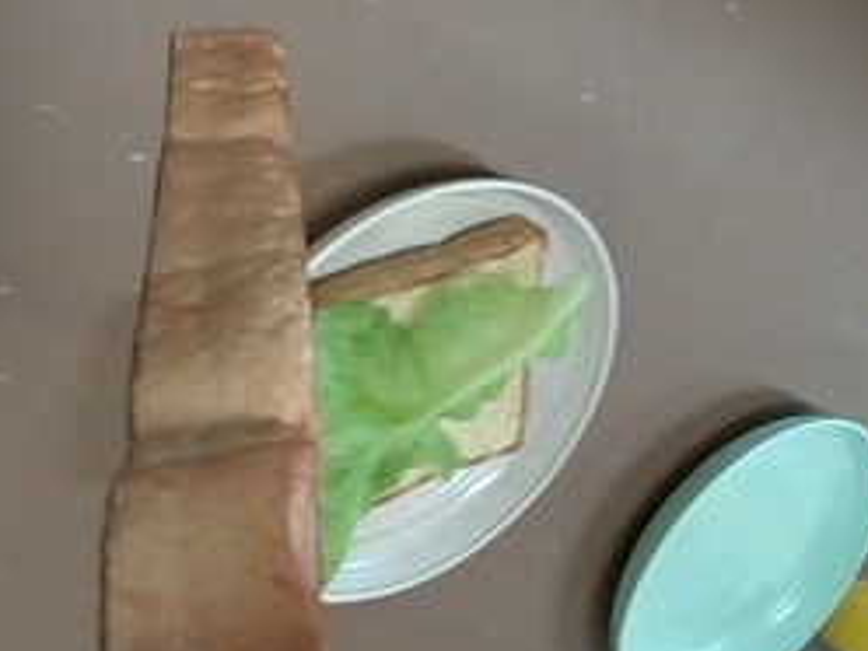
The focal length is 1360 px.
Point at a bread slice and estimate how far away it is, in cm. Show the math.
Pixel: (211, 624)
Endpoints: (110, 502), (313, 502)
Size in pixels = 313 - 110 = 203 px
Actual size ≈ 1.8 cm
Depth = focal length · actual size / size in pixels = 1360 · 1.8 / 203 = 12.1 cm
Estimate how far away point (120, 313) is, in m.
0.49
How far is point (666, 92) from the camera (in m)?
0.59
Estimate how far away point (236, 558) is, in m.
0.12
